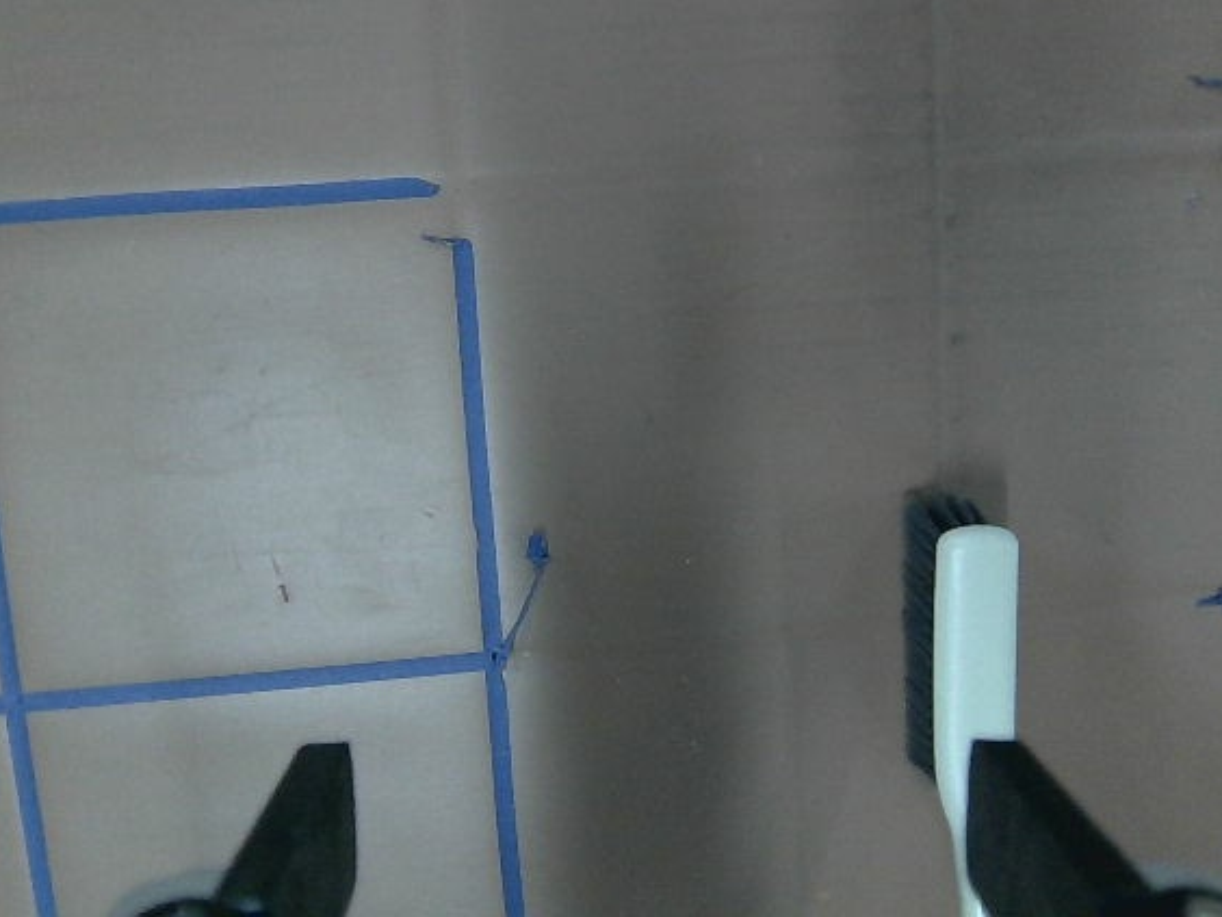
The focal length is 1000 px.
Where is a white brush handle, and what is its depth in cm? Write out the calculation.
Pixel: (978, 558)
Edges: (934, 721), (1012, 721)
Size in pixels = 1012 − 934 = 78 px
Physical size ≈ 3.7 cm
Depth = focal length × physical size ÷ size in pixels = 1000 × 3.7 ÷ 78 = 47.4 cm
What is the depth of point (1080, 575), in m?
0.530
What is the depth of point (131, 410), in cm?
48.9
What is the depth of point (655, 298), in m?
0.500
